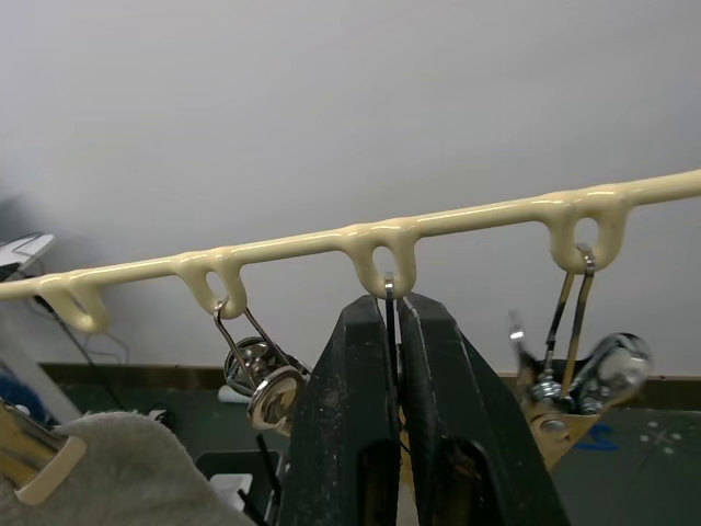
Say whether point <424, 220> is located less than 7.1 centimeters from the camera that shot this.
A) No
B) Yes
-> A
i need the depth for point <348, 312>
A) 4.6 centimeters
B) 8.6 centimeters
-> B
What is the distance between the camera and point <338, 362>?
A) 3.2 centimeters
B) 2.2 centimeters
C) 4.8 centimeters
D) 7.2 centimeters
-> D
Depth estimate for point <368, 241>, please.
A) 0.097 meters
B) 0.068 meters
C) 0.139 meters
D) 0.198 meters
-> A
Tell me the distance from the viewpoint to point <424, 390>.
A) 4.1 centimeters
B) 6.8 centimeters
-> B
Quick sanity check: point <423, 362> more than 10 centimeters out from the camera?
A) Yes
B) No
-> B
